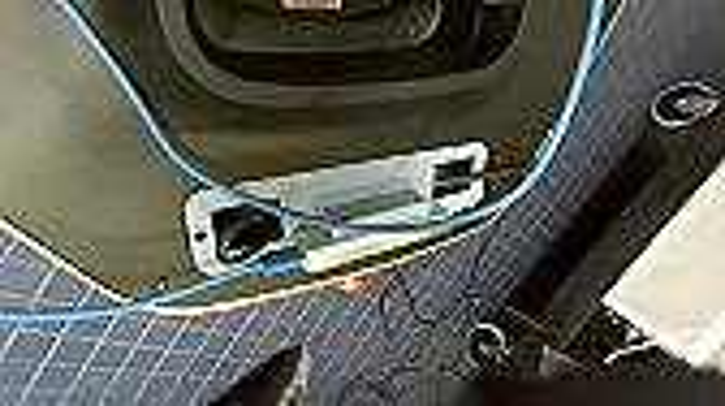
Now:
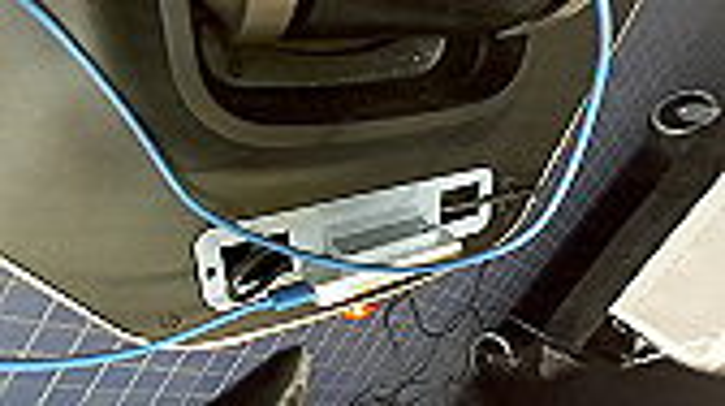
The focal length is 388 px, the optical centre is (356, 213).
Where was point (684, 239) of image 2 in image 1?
[679, 230]
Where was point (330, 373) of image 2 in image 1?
[325, 356]
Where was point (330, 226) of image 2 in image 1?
[321, 194]
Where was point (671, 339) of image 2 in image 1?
[662, 329]
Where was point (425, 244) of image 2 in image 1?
[416, 214]
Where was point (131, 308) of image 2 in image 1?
[119, 269]
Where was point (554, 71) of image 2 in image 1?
[551, 45]
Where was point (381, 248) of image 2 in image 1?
[372, 217]
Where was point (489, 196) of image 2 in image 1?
[484, 171]
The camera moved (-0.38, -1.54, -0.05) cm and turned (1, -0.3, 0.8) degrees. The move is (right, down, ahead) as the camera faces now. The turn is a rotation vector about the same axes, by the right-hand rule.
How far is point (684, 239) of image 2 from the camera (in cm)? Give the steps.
In image 1: (679, 230)
Lens distortion: small
Corrected for the turn = (679, 230) rotated by (-1, 0.3, -0.8) degrees = (683, 232)
Shift in y = 232 − 239 = -7 px, too small to triangulate
Depth by eye ≈ 83.3 cm
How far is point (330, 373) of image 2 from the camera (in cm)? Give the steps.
In image 1: (325, 356)
Lens distortion: small
Corrected for the turn = (325, 356) rotated by (-1, 0.3, -0.8) degrees = (329, 364)
Shift in y = 364 − 373 = -9 px, too small to triangulate
Depth by eye ≈ 82.3 cm
